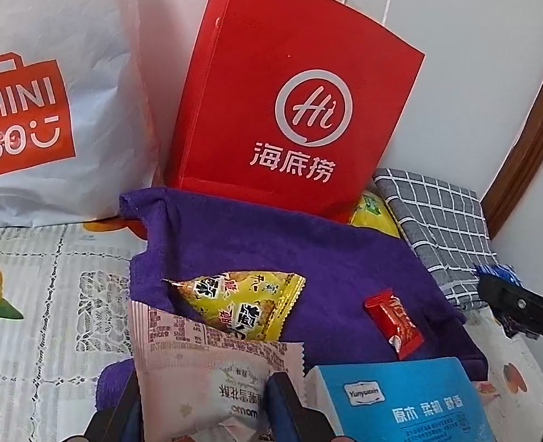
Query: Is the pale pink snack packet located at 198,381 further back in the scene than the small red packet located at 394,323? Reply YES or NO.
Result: NO
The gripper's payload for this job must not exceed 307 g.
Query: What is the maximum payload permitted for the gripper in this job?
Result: The maximum permitted payload is 307 g.
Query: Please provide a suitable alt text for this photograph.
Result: Wrapped snacks and a purple cloth on a patterned tablecloth, with a red bag and a white bag standing behind them.
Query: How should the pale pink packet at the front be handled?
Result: It should be held gently and without squeezing, as its contents could be crushed or the wrapper could tear.
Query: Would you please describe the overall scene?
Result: A table with a patterned covering holds a purple cloth on which several small wrapped items rest. A pale pink packet and a blue box are in the foreground, while a white bag and a red bag stand at the back. A grey and white checked cloth lies to the right, and dark gripper parts are visible at the edges of the view.
